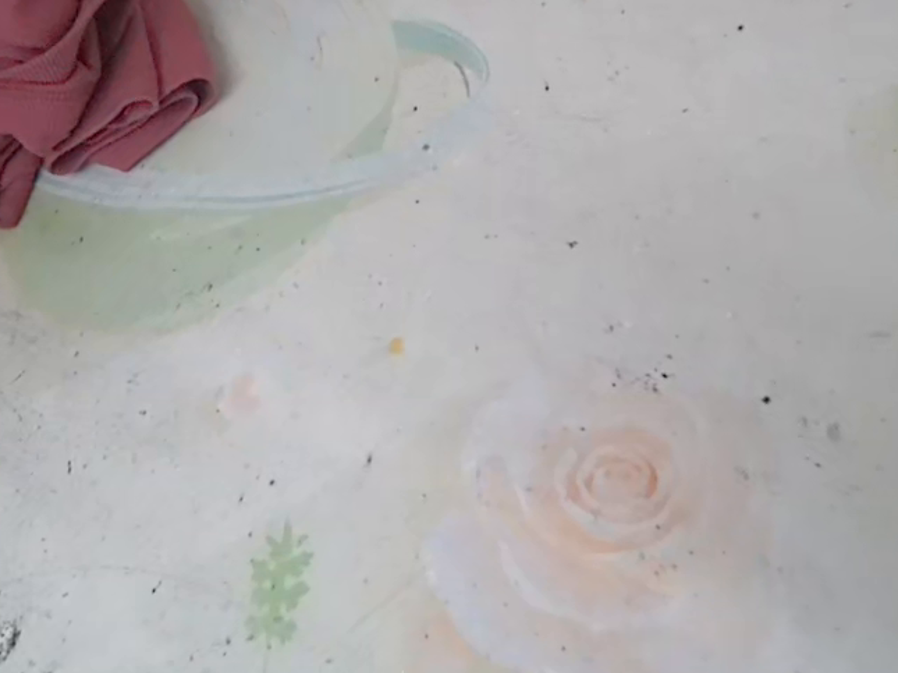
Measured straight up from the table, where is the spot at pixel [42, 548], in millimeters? 0
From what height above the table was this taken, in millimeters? 284
